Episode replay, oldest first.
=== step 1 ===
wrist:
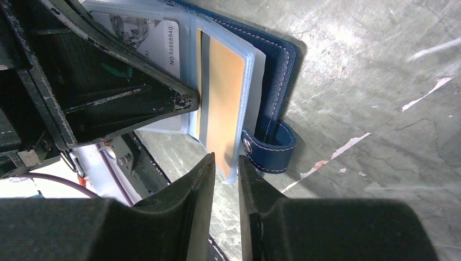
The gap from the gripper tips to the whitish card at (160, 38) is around 0.09 m.
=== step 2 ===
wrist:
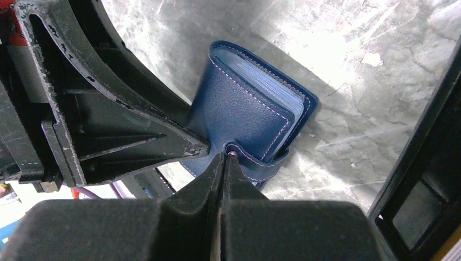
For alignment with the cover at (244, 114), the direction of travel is right.
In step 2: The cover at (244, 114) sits 0.14 m from the camera.
